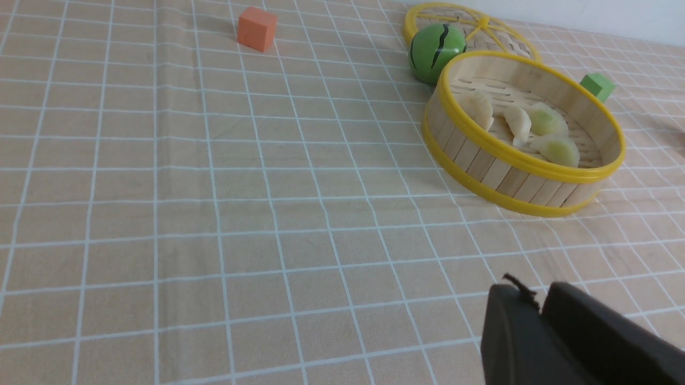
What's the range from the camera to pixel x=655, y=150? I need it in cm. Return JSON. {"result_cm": 71.7}
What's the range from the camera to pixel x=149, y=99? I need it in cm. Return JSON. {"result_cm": 49.1}
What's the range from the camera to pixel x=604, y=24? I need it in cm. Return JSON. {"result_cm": 94.4}
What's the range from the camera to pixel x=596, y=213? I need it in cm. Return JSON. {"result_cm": 57.2}
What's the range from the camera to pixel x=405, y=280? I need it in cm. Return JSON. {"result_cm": 42.2}
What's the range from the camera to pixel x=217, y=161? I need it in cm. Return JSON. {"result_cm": 45.7}
